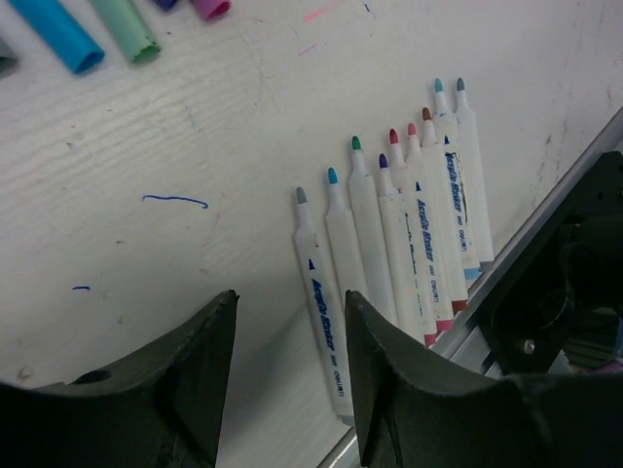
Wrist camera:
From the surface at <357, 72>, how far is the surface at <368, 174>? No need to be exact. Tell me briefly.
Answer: About 5 cm, straight-line.
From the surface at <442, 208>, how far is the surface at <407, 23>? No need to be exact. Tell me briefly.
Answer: About 10 cm, straight-line.
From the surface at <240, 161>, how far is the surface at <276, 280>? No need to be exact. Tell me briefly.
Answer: About 5 cm, straight-line.
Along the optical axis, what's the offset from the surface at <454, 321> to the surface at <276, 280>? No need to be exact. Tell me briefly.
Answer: Just about -5 cm.
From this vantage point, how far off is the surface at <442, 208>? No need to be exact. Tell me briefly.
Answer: Approximately 20 cm.
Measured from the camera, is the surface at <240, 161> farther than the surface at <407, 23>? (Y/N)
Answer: N
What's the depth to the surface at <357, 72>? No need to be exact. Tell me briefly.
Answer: 19 cm from the camera.
